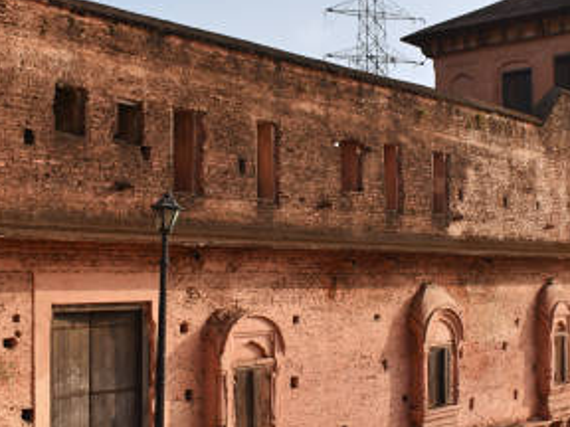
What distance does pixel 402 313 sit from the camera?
15.8m

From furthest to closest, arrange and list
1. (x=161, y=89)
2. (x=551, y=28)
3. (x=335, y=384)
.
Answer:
(x=551, y=28)
(x=335, y=384)
(x=161, y=89)

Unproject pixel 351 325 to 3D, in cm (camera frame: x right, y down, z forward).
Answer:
(106, 179, 1471)

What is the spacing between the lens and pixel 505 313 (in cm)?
1841

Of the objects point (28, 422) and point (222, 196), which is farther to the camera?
point (222, 196)

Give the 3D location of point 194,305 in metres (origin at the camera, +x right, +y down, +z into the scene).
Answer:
(-1.19, 1.22, 12.27)

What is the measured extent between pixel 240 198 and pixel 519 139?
27.2ft

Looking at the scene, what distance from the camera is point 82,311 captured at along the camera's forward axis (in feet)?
36.2

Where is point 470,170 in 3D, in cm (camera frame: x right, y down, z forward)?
(349, -80, 1750)

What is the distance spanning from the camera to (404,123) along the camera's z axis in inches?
633

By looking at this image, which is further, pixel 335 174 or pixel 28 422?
pixel 335 174

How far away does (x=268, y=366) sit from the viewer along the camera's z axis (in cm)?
1318

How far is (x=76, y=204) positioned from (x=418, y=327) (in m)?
7.08

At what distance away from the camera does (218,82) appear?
12.9 m

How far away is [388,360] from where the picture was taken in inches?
608

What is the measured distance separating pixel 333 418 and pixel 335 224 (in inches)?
119

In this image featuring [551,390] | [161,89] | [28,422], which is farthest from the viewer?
[551,390]

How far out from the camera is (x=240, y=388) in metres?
12.7

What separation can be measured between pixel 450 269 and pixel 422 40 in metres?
11.8

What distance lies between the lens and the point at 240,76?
13.2 m

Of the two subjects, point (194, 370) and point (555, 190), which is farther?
point (555, 190)

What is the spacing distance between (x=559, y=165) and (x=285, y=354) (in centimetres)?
989

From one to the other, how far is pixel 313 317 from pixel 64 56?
5.46 meters
